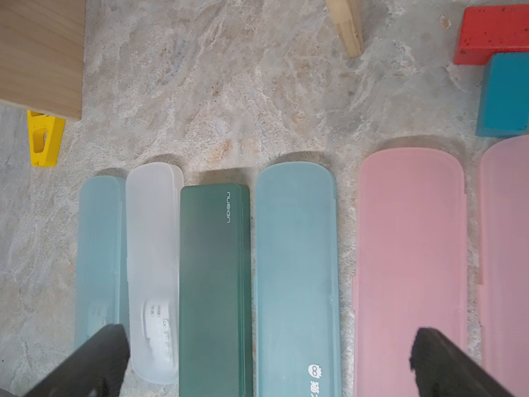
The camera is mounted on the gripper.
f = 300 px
Question: If the camera pans steadily, which direction, left or right, makes the pink case near [411, 262] drop out of view soonest?
Answer: left

Question: Which way should I slide the picture under the crop box to centre the red block near [521, 27], right or left?
Answer: left

Question: Which side edge, right or left, could the pink case near [411, 262] reach with the shorter sideways trip?
Answer: right

Question: In photo terms, if a rope tied to the red block near [521, 27] is pulled rightwards, does the red block near [521, 27] move toward the centre or away from the centre?
Answer: away from the centre

